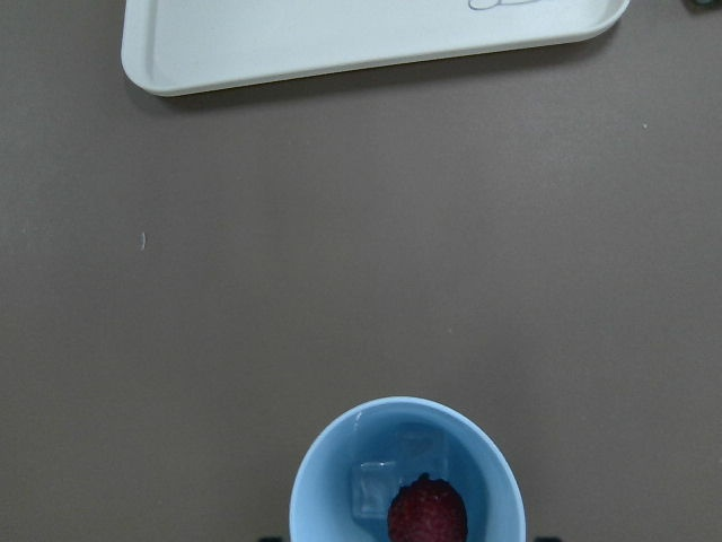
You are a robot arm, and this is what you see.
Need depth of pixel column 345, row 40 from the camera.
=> Roughly 32.0 centimeters.
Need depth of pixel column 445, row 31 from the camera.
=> Roughly 31.1 centimeters.
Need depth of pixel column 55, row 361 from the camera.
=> Roughly 29.3 centimeters.
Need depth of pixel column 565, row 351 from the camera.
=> Roughly 25.5 centimeters.
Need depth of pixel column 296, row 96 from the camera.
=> Roughly 31.7 centimeters.
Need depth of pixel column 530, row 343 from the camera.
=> Roughly 25.9 centimeters.
